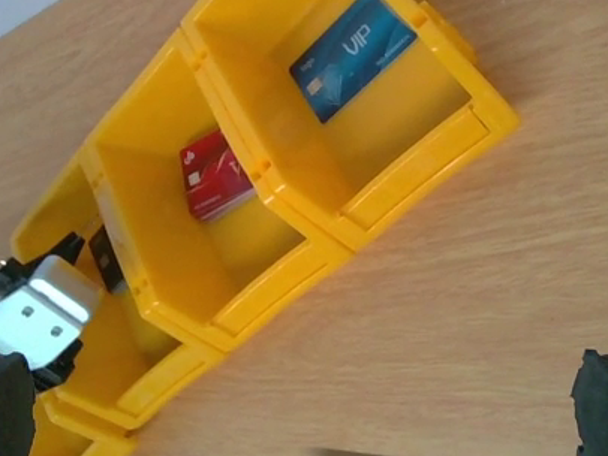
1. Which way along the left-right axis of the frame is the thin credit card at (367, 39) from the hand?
right
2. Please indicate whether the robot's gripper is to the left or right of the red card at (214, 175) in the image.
right
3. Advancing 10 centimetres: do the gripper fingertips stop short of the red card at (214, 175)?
yes
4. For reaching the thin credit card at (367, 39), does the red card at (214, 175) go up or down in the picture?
up
